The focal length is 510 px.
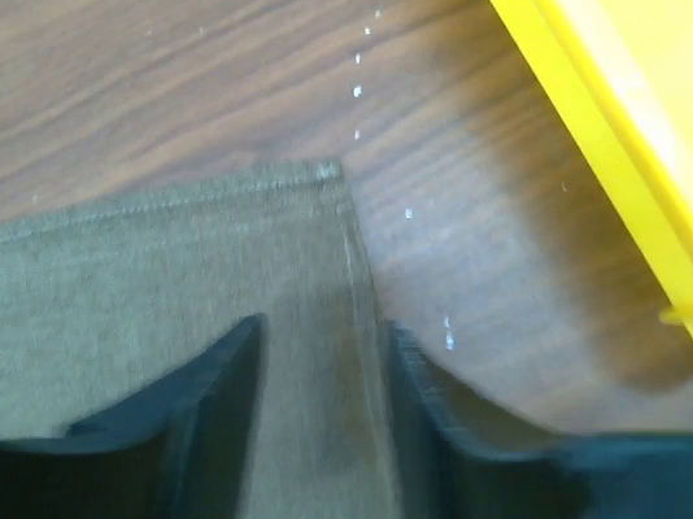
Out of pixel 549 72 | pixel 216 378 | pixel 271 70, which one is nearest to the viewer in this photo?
pixel 216 378

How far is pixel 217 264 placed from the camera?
20.1cm

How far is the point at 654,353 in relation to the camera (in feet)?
0.632

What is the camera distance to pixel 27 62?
21.2 centimetres

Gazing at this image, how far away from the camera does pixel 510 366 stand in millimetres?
194

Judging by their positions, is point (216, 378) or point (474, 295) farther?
point (474, 295)

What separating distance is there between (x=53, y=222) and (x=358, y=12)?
153 mm

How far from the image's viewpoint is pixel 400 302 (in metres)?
0.198

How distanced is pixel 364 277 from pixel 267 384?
56 mm

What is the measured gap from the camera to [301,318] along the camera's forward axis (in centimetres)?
19.8

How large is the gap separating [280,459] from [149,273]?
89mm

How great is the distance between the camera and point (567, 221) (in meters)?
0.198

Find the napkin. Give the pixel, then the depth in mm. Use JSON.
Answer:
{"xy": [123, 283], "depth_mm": 202}

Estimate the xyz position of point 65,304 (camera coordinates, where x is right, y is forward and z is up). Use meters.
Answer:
(-0.112, 0.202, -0.018)

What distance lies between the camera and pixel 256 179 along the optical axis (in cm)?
20.3

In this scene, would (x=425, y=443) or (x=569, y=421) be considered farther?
(x=569, y=421)

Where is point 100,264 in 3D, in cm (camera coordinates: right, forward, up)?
(-9.9, 20.3, -0.2)

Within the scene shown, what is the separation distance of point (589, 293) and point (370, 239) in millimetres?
88
